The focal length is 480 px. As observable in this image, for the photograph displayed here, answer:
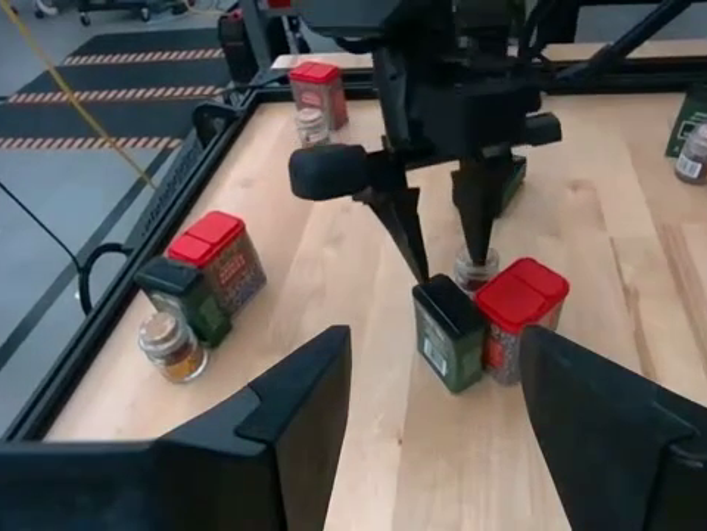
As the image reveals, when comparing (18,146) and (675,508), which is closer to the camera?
(675,508)

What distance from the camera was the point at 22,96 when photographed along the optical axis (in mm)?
3191

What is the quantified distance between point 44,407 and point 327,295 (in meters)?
0.259

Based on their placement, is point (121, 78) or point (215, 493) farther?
point (121, 78)

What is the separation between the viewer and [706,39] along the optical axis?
0.730m

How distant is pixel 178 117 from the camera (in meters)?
2.684

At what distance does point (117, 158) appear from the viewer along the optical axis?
2.474m

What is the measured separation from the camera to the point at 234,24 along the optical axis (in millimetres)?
2470

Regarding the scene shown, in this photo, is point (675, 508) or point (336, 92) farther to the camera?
point (336, 92)

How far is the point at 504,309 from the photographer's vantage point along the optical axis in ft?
1.093

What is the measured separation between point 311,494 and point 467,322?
271 millimetres

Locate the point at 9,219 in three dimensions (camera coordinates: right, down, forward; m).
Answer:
(-1.536, -0.207, 2.240)

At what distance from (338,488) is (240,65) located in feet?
8.753

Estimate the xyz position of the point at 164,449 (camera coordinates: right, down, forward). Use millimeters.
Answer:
(-14, 14, 37)

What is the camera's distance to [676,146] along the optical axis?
533 millimetres

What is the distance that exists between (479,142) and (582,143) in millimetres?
416

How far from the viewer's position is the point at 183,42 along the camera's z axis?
3.495 metres
